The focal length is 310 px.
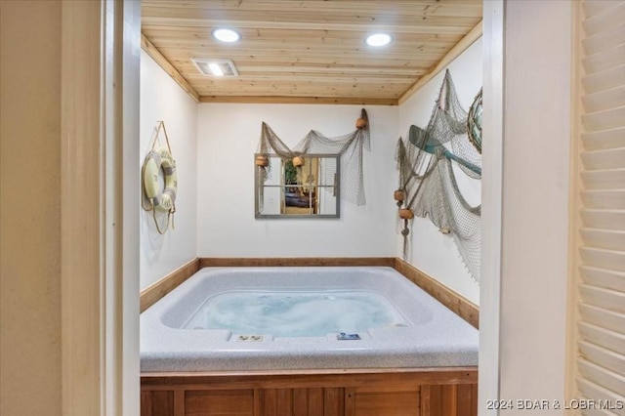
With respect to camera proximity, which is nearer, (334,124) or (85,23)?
(85,23)

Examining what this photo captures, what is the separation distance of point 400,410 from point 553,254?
3.92 ft

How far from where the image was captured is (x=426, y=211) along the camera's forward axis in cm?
240

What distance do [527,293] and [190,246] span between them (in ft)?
9.19

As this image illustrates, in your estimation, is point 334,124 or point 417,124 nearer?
point 417,124

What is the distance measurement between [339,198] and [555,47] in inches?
104

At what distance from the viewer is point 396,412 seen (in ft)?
4.50

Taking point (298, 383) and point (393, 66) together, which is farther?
point (393, 66)

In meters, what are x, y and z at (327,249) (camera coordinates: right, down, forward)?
(0.15, 0.42, 3.12)

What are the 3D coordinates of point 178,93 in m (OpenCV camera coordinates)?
(-1.09, -0.93, 2.50)

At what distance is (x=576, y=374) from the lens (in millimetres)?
482

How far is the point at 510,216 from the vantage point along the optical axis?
0.56 metres

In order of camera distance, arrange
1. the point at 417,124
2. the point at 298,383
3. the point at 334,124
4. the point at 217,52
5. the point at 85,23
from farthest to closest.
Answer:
1. the point at 334,124
2. the point at 417,124
3. the point at 217,52
4. the point at 298,383
5. the point at 85,23

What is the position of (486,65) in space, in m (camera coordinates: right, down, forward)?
(0.36, -0.29, 0.63)

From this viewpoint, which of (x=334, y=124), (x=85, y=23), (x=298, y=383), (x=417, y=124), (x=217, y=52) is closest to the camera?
(x=85, y=23)

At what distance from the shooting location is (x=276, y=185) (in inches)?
121

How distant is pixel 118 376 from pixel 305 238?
2584 millimetres

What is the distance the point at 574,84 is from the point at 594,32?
73mm

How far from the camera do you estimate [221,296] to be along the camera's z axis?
9.19ft

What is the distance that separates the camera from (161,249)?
224cm

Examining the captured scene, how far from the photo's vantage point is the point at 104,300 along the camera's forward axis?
20.0 inches

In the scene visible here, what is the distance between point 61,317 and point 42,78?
0.39 m

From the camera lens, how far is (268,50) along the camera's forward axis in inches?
79.7
